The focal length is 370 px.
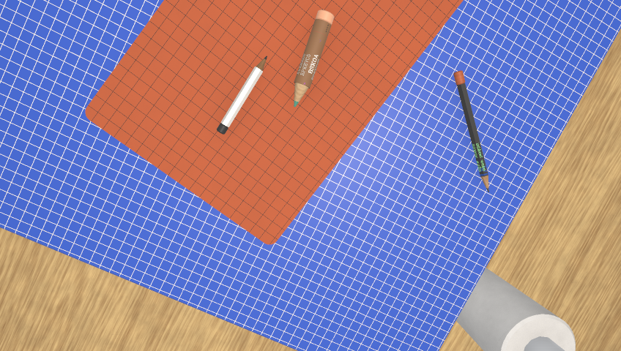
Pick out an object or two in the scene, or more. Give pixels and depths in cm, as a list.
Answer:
- pencil [241, 97]: 35.9 cm
- marker [312, 53]: 35.2 cm

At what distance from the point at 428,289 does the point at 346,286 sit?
0.09 metres

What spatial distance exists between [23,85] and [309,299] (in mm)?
352

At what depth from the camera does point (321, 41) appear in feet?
1.16

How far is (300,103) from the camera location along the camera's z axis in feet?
1.23

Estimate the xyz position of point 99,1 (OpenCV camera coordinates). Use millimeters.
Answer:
(-196, -162, 346)

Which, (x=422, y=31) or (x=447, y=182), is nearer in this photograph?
(x=422, y=31)

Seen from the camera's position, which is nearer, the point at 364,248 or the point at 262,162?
the point at 262,162

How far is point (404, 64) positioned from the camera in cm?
37.8

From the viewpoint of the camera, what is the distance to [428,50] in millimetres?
380

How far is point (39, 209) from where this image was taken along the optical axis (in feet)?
1.20

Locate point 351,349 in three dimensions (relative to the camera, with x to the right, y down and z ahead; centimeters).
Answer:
(4.6, 19.6, 41.8)

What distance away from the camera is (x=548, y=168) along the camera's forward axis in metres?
1.18

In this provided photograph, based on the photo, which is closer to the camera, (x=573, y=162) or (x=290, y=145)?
(x=290, y=145)

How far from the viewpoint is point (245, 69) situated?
0.36 metres

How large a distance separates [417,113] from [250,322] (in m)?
0.29

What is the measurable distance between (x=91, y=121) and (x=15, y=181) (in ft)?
0.32

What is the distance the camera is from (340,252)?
0.40 m
